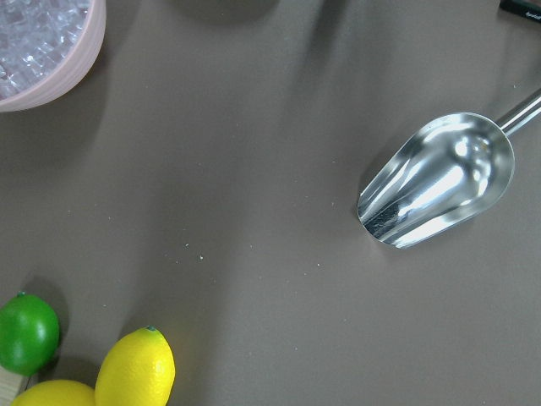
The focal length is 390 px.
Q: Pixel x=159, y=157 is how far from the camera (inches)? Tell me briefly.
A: The distance between the lens and pixel x=159, y=157 is 15.5in.
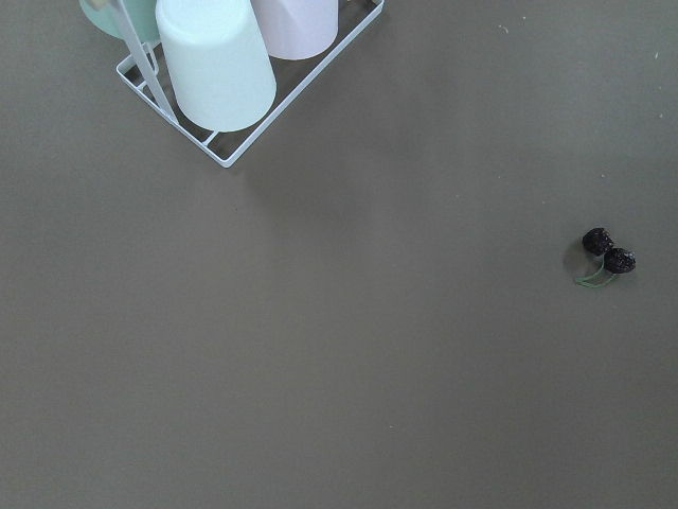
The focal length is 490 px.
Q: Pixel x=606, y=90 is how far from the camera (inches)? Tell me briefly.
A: The distance between the lens and pixel x=606, y=90 is 19.6in.
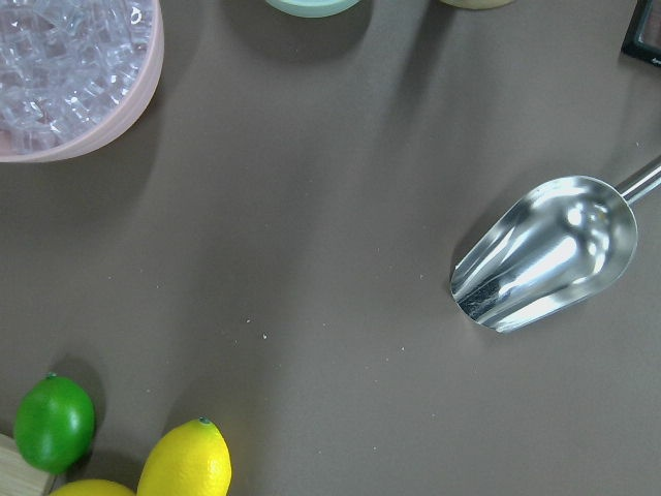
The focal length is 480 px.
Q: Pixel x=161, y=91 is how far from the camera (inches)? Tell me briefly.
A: The distance between the lens and pixel x=161, y=91 is 16.2in.
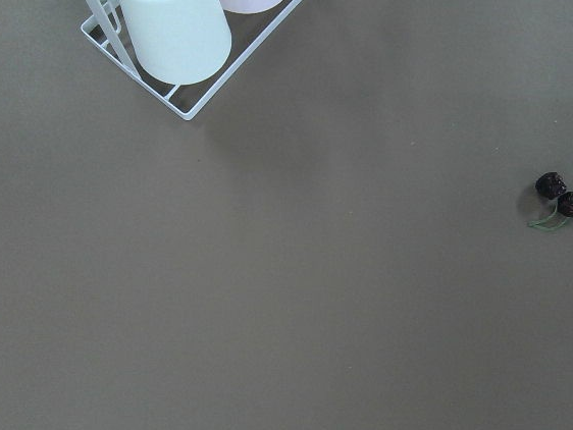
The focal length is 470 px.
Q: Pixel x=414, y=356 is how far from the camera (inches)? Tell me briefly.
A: The distance between the lens and pixel x=414, y=356 is 16.5in.
